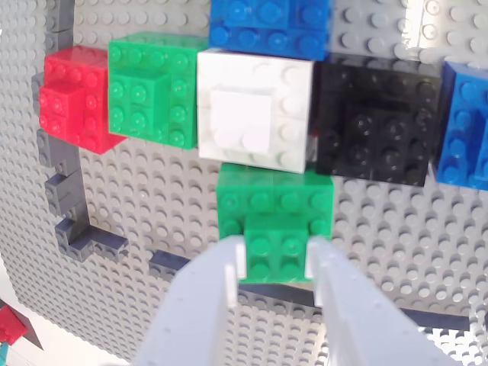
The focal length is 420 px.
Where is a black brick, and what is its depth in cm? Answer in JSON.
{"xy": [374, 126], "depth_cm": 10.6}
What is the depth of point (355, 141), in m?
0.110
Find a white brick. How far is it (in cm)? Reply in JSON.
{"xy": [255, 106], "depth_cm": 11.1}
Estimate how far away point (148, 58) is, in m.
0.116
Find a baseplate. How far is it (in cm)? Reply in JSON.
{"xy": [152, 198], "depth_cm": 16.9}
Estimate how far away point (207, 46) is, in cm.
11.7
